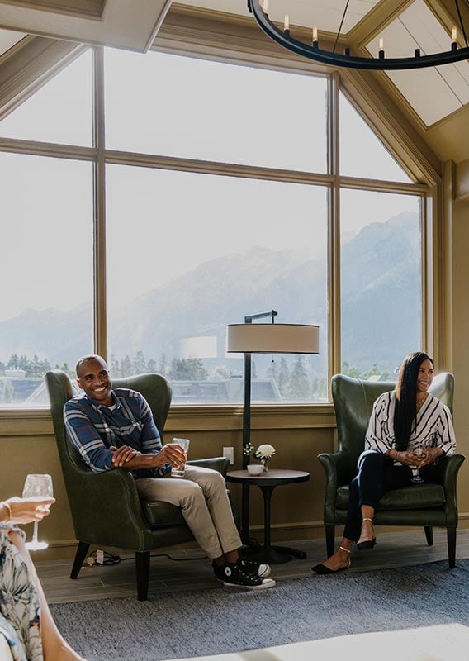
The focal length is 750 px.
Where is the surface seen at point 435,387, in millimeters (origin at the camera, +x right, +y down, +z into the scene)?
(1286, 367, 4820)

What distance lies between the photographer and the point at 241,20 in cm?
479

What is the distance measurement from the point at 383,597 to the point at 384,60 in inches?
92.2

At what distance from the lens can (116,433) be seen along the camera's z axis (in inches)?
152

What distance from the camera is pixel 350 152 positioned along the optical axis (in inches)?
206

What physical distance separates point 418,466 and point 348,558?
63 centimetres

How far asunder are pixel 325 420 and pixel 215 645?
2227 mm

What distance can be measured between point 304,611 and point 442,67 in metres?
3.47

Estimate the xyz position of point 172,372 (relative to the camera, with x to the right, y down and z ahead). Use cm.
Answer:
(-39, 26, 470)

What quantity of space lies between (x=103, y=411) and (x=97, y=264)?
105 centimetres

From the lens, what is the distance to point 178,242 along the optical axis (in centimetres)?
477

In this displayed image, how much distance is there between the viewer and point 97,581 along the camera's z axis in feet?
12.6

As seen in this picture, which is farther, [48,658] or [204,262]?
[204,262]

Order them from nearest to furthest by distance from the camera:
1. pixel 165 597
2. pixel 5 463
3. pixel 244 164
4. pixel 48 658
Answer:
pixel 48 658 → pixel 165 597 → pixel 5 463 → pixel 244 164

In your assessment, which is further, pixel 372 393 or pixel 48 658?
pixel 372 393

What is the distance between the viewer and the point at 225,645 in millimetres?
2898

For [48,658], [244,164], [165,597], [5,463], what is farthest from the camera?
[244,164]

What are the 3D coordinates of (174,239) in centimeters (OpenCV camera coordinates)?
(-38, -58, 476)

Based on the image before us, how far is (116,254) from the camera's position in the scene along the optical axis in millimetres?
4598

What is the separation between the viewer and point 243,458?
179 inches

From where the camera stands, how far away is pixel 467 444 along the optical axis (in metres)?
5.20

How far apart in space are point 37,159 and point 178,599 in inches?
103

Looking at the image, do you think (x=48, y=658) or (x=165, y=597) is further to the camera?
(x=165, y=597)
